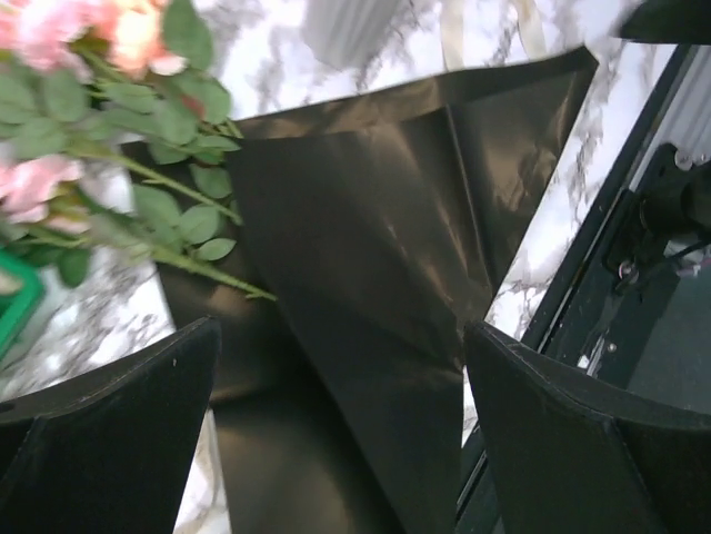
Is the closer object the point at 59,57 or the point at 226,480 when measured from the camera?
the point at 226,480

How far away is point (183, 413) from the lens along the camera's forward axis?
12.0 cm

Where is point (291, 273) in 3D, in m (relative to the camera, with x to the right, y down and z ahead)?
(-0.065, 0.001, 0.425)

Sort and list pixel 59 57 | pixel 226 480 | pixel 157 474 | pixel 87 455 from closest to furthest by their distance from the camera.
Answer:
pixel 87 455
pixel 157 474
pixel 226 480
pixel 59 57

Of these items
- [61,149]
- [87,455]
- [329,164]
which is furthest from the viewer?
[329,164]

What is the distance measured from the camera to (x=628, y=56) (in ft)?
1.883

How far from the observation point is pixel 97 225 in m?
0.355

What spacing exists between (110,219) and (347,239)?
0.725 feet

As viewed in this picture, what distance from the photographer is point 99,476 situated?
82 millimetres

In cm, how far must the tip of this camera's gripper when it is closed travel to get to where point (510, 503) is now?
7.2

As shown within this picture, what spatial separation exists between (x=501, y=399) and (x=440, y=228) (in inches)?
15.44

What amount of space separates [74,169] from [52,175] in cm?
2.1

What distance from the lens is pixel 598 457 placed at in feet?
0.220

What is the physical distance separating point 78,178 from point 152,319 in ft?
0.461

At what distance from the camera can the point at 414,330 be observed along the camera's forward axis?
0.475 m

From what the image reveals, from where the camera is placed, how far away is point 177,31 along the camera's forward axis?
0.364 m

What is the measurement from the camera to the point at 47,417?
2.72 inches

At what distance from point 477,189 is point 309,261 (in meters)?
0.215

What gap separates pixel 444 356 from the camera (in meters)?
0.483

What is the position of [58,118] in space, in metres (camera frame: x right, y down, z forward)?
(-0.255, -0.131, 0.365)

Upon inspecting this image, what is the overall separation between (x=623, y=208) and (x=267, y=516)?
1.783 feet

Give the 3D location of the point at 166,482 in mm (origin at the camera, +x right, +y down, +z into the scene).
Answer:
(-49, 53, 109)

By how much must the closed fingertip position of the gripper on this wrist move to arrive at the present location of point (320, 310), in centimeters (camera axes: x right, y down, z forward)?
(-3.1, 1.9, 28.0)

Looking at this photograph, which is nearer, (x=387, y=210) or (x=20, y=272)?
(x=20, y=272)

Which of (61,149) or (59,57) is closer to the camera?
(59,57)

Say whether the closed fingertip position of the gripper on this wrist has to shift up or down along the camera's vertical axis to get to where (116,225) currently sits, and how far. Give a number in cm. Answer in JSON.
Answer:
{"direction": "up", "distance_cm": 5.9}

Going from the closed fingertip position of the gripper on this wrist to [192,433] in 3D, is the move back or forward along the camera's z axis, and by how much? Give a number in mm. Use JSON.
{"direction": "back", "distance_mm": 22}
